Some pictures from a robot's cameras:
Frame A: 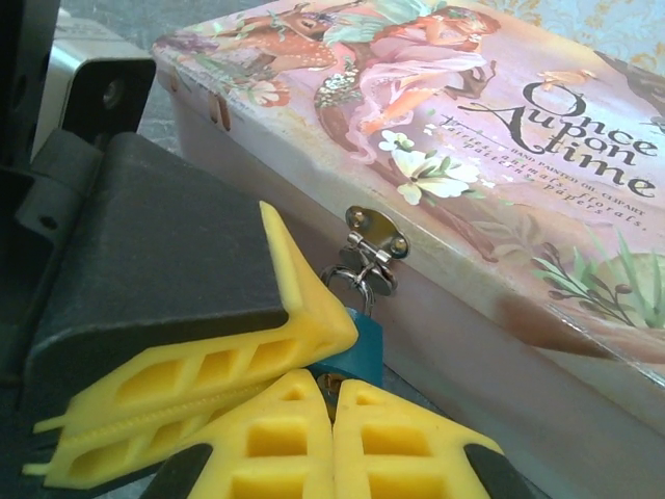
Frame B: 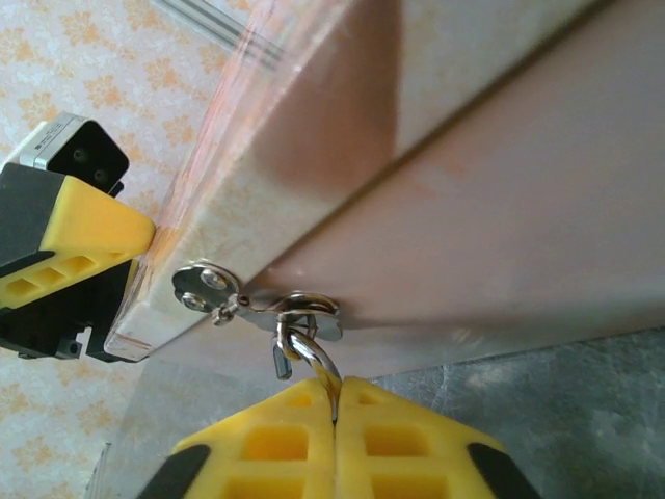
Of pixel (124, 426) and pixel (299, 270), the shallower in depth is pixel (299, 270).
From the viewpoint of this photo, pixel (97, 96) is 63.6 cm away.
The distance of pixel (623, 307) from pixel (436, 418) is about 4.0 cm.
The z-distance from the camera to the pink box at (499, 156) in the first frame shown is 13.7 cm.
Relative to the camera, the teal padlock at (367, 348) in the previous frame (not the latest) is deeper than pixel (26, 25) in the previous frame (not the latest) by 3.7 cm.
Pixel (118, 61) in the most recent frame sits 64.4 cm from the camera.
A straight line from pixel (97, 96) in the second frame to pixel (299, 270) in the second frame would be 71.0 cm long.
